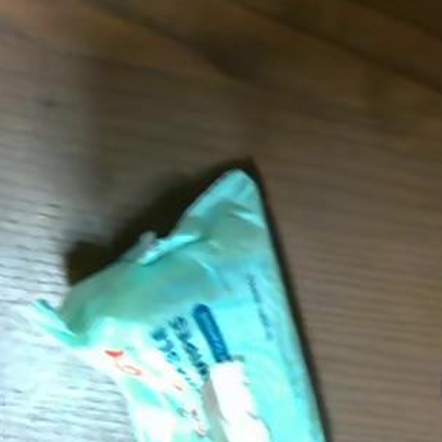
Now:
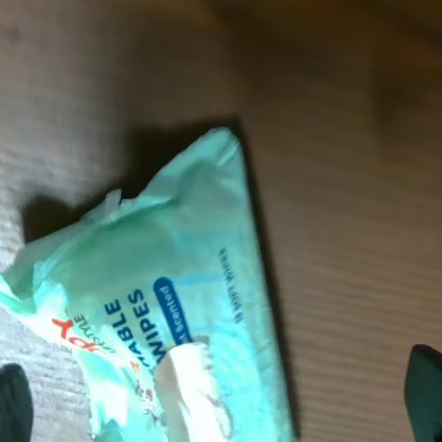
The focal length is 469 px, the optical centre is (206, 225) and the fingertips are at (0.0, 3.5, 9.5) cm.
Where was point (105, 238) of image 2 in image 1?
[146, 274]
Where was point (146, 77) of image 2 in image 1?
[166, 130]
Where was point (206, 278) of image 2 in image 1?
[238, 302]
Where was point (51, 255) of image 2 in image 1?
[99, 293]
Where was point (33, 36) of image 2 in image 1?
[68, 104]
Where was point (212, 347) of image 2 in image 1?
[248, 365]
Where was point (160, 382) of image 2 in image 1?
[206, 400]
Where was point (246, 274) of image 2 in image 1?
[272, 296]
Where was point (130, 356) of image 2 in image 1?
[177, 378]
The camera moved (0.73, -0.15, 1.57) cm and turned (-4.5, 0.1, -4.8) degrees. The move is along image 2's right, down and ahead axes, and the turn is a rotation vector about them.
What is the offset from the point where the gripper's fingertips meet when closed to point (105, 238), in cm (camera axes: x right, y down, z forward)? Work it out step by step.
Same point in image 1: (146, 274)
Lens distortion: small
Corrected for the turn = (146, 274) rotated by (4.5, -0.1, 4.8) degrees = (143, 232)
Parallax in x = 143 - 105 = 38 px
Pixels from centre = 143 - 206 = -63 px
Depth = (focal length · move right - pixels from centre · move ahead) / parallax = (469 · 0.73 - (-63) · 1.57) / 38 = (342.37 - (-98.91)) / 38 = 441.28 / 38 = 11.6 cm
Right of the camera = (x - centre x) · depth / focal length = (105 - 206) · 11.6 / 469 = -2.5 cm
Down from the camera = (y - centre y) · depth / focal length = (238 - 225) · 11.6 / 469 = 0.3 cm
Offset = (right, down, depth) - fingertips = (-2.5, 0.3, 11.6) - (0.0, 3.5, 9.5) = (-2.5, -3.2, 2.1) cm
Between the fingers? no
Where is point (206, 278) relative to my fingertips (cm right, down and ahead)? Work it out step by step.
Same point in image 1: (238, 302)
Lens distortion: small
Corrected for the turn = (238, 302) rotated by (4.5, -0.1, 4.8) degrees = (232, 267)
Parallax in x = 232 - 206 = 26 px
Pixels from centre = 232 - 206 = 26 px
Depth = (focal length · move right - pixels from centre · move ahead) / parallax = (469 · 0.73 - 26 · 1.57) / 26 = (342.37 - 40.82) / 26 = 301.55 / 26 = 11.6 cm
Right of the camera = (x - centre x) · depth / focal length = (206 - 206) · 11.6 / 469 = 0.0 cm
Down from the camera = (y - centre y) · depth / focal length = (278 - 225) · 11.6 / 469 = 1.3 cm
Offset = (right, down, depth) - fingertips = (0.0, 1.3, 11.6) - (0.0, 3.5, 9.5) = (0.0, -2.2, 2.1) cm
Between the fingers? no
